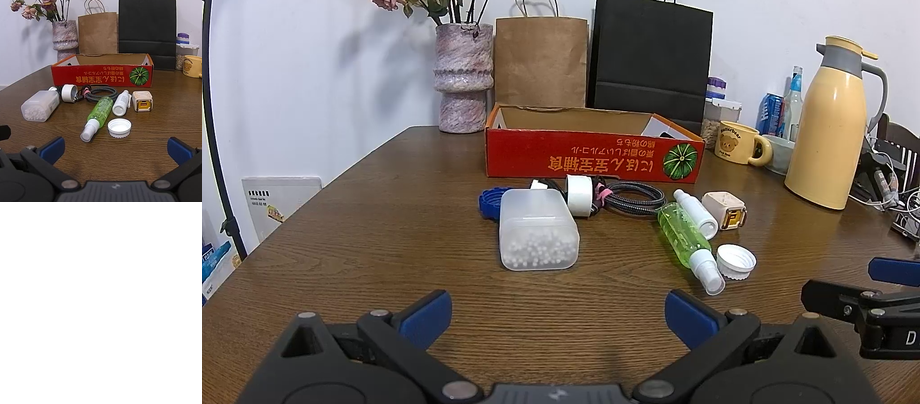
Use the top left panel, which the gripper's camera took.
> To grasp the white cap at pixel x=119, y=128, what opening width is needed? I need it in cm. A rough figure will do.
Something like 4 cm.
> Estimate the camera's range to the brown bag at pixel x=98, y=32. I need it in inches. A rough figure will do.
Depth: 28 in.
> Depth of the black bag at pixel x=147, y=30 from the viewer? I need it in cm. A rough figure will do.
Maybe 63 cm.
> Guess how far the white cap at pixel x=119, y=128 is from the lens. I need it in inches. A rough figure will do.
11 in.
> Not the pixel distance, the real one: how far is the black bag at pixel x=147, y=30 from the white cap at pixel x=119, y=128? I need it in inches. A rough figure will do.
~20 in
